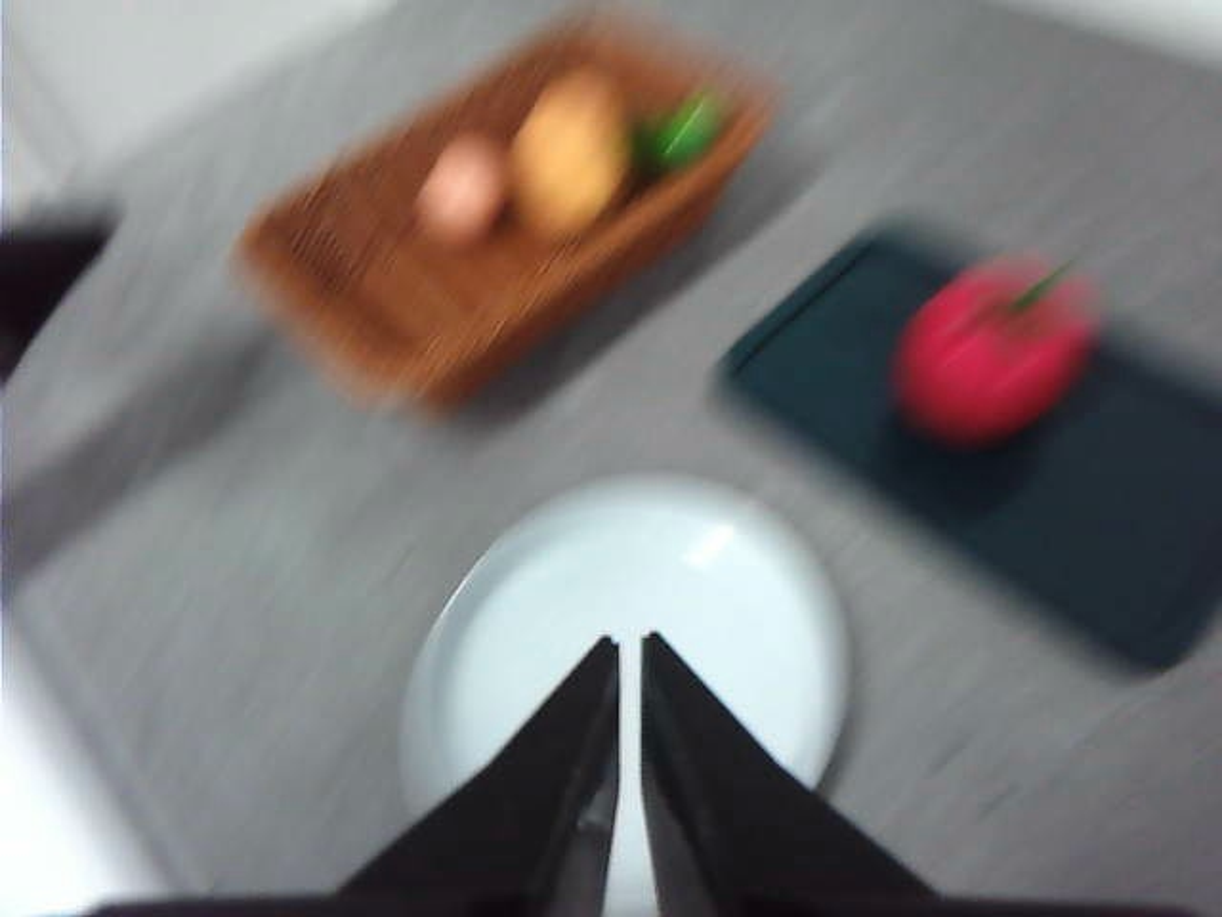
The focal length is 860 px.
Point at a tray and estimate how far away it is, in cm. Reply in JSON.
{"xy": [1108, 497], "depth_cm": 41.4}
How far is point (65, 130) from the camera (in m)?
0.686
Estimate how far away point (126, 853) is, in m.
0.378
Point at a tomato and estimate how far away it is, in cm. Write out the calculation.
Pixel: (991, 352)
Edges: (935, 294), (1049, 409)
Apparent size = sqrt((1049 - 935)**2 + (409 - 294)**2) = 162 px
Actual size ~ 7.6 cm
Depth = focal length * actual size / apparent size = 860 * 7.6 / 162 = 40.3 cm
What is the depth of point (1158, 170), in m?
0.550
